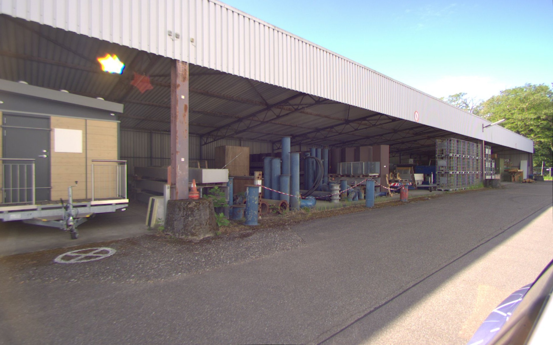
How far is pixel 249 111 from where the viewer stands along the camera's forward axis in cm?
1759

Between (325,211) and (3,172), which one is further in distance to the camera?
(325,211)

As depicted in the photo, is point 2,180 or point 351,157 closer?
point 2,180

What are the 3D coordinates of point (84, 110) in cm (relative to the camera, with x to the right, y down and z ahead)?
(-476, -144, 723)

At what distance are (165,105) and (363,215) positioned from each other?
11.5m

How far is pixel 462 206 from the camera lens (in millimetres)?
11097

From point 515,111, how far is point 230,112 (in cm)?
6444

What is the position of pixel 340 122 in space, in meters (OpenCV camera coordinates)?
(5.19, -3.51, 22.04)

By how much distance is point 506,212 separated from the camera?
31.9ft

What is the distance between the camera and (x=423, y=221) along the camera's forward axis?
309 inches

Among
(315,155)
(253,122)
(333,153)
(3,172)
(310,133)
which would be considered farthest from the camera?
(310,133)

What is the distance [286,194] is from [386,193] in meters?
7.29

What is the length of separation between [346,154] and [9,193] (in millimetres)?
14826

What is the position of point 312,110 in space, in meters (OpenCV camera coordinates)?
(2.54, -3.63, 18.31)

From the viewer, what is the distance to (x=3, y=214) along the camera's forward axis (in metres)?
5.49

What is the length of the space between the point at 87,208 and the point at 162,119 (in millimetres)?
12259

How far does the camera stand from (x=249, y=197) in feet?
23.6

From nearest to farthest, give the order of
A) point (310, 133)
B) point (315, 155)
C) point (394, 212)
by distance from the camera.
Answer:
point (394, 212) < point (315, 155) < point (310, 133)

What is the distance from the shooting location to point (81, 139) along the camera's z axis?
7.17m

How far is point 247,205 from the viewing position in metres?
7.26

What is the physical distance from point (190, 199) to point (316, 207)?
5034 mm

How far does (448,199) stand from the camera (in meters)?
13.8

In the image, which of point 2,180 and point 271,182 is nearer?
point 2,180
